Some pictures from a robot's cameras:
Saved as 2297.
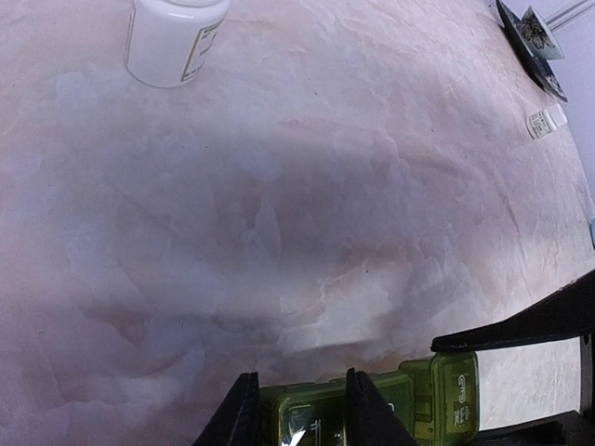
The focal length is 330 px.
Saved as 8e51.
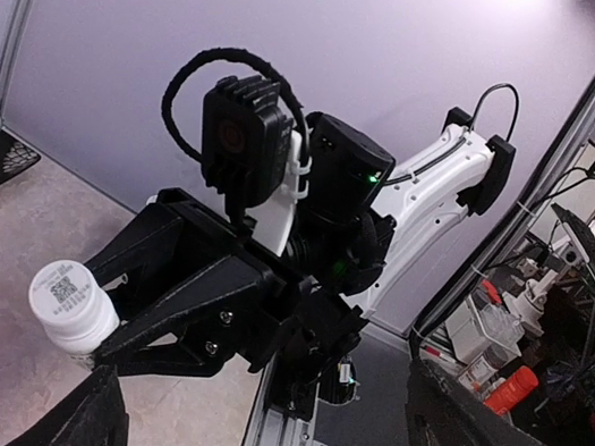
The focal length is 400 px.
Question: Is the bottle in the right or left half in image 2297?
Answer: Left

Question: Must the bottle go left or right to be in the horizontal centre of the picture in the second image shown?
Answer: Right

